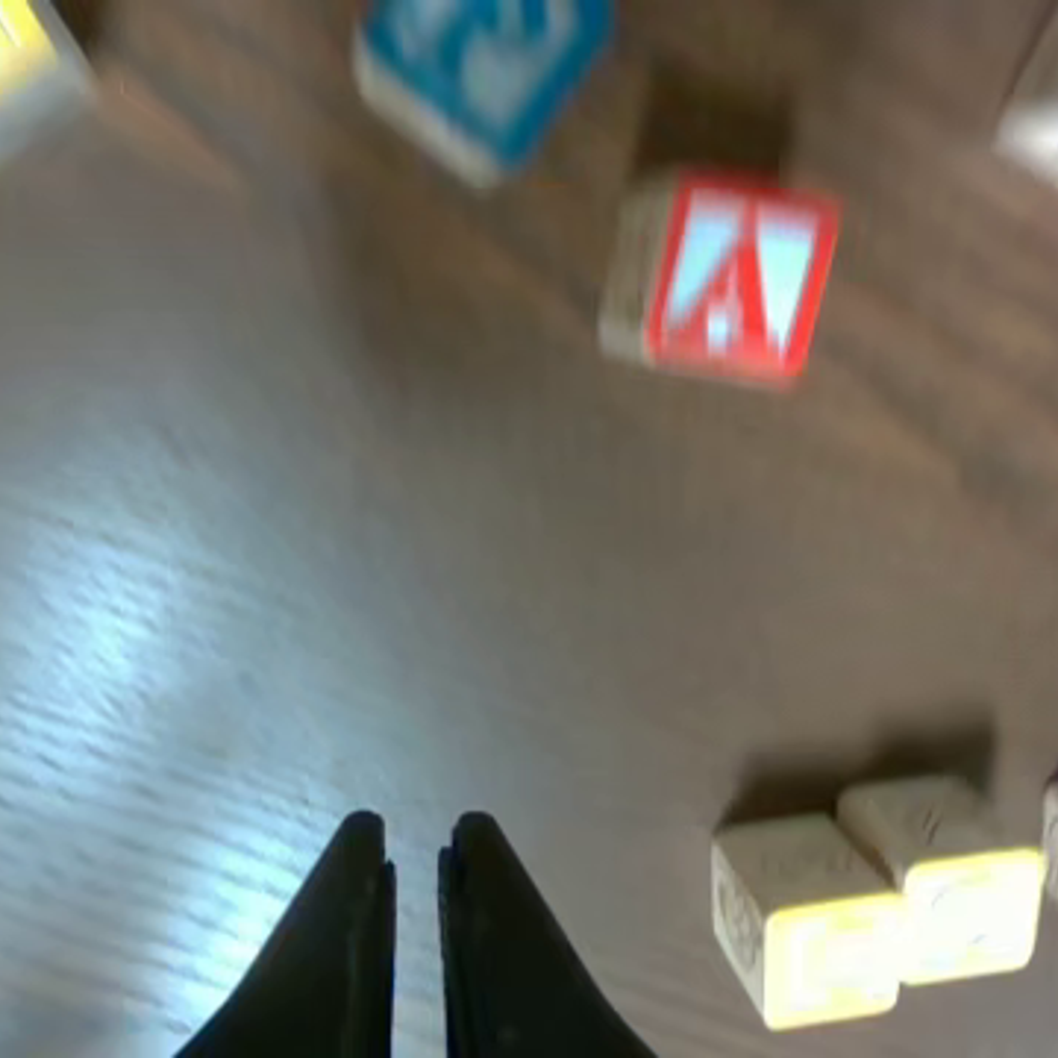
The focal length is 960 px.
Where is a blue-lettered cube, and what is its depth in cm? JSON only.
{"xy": [471, 63], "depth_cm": 14.8}
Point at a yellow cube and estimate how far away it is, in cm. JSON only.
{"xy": [921, 824], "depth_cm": 21.0}
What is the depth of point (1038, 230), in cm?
19.3
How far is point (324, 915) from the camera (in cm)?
7.1
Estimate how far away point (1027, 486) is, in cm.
20.8
